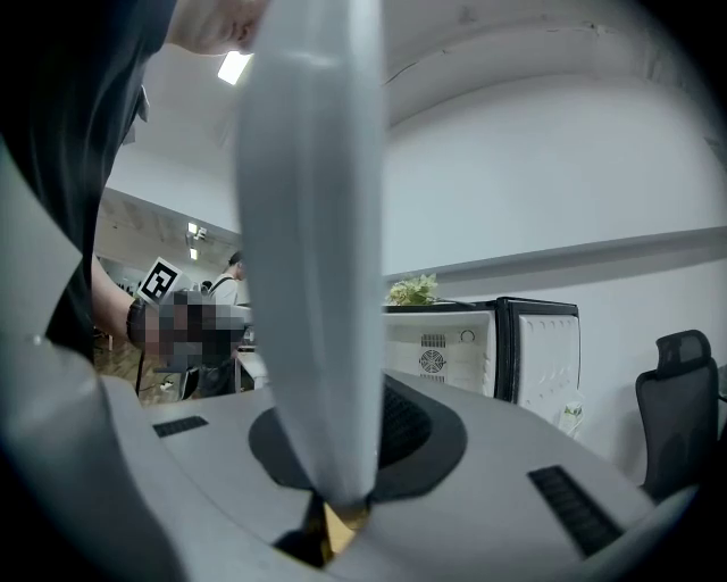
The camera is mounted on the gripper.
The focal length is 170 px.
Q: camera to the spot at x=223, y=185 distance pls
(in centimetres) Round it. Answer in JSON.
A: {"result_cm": 187}
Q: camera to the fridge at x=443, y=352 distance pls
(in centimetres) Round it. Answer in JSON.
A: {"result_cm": 58}
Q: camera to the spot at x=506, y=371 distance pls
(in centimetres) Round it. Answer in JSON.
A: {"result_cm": 28}
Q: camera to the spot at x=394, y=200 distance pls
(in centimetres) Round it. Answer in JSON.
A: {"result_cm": 125}
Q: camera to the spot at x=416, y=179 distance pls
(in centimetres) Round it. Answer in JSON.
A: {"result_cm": 115}
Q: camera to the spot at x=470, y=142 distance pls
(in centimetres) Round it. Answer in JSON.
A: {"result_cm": 90}
